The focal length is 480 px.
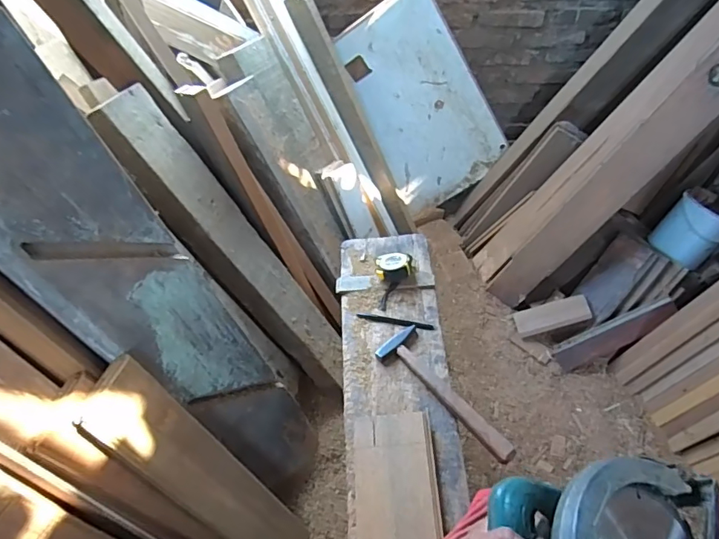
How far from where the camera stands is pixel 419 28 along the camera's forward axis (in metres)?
1.373

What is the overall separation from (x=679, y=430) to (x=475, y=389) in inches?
22.22

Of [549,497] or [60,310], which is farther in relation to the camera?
[60,310]

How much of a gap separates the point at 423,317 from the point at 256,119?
62.5 cm

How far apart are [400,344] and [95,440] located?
0.483 m

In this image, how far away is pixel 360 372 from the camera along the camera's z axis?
0.858 meters

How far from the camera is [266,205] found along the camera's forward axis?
3.905 ft

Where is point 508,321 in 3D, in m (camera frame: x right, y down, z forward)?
(0.479, 0.166, 1.520)

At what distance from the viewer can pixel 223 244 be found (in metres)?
1.063

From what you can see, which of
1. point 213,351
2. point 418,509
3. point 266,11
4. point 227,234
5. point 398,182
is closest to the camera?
point 418,509

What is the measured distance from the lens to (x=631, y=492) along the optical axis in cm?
47.7

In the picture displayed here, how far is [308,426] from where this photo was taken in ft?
4.076

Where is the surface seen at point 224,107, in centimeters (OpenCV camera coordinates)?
(-30.2, -36.6, 111.9)

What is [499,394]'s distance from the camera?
1.428m

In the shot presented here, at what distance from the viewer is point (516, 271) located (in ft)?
4.919

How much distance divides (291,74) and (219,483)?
98.3 centimetres

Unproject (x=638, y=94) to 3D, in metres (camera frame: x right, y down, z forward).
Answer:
(0.742, -0.465, 1.232)

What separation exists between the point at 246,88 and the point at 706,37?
42.85 inches

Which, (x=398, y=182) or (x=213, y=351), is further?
(x=398, y=182)

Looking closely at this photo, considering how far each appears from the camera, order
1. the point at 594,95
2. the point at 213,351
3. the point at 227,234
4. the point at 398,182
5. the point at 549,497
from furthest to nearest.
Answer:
the point at 398,182
the point at 594,95
the point at 227,234
the point at 213,351
the point at 549,497

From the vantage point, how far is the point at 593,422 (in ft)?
4.485

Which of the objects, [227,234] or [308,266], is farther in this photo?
[308,266]

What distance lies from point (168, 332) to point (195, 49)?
817 millimetres
